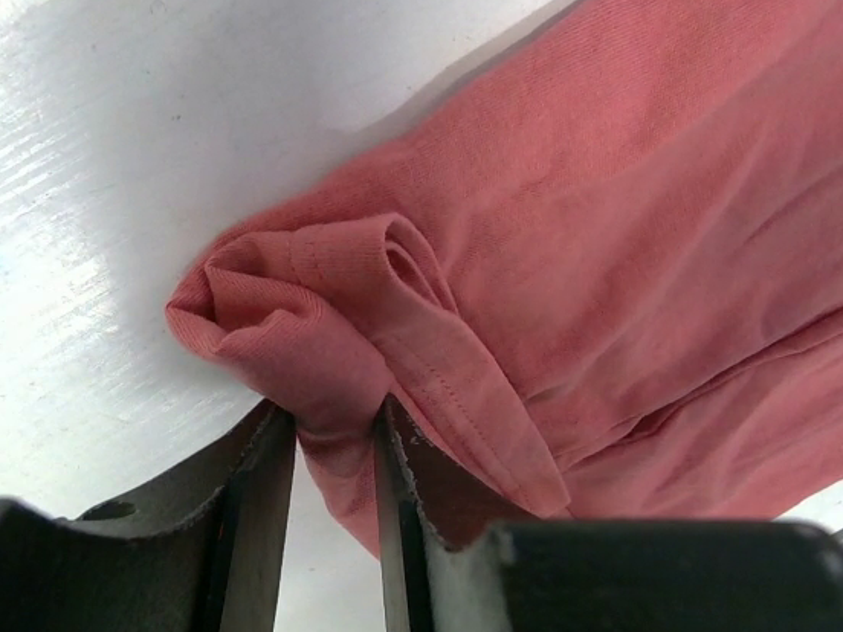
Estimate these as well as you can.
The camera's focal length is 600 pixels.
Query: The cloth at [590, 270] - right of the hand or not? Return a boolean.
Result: True
